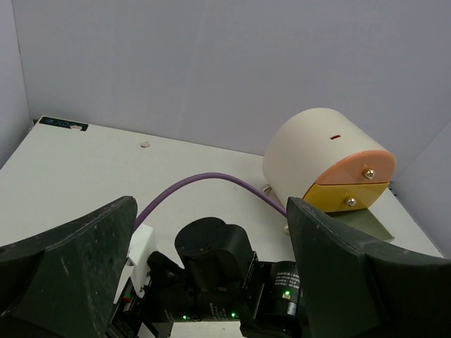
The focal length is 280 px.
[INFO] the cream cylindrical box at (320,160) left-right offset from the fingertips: right 19cm
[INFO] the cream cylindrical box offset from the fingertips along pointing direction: 27cm
